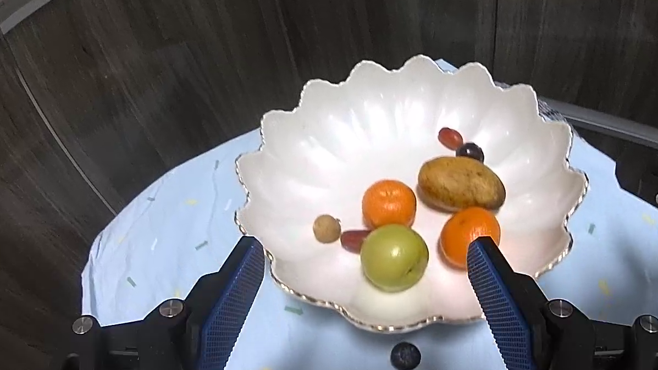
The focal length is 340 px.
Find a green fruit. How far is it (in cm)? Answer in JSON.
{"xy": [394, 258], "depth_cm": 21.8}
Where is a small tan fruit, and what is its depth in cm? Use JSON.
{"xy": [327, 228], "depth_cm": 27.0}
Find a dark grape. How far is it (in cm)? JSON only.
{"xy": [405, 357], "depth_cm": 19.9}
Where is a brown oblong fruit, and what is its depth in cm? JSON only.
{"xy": [462, 183], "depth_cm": 26.6}
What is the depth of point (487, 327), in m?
0.214
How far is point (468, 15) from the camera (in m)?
0.438
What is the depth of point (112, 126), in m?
0.348
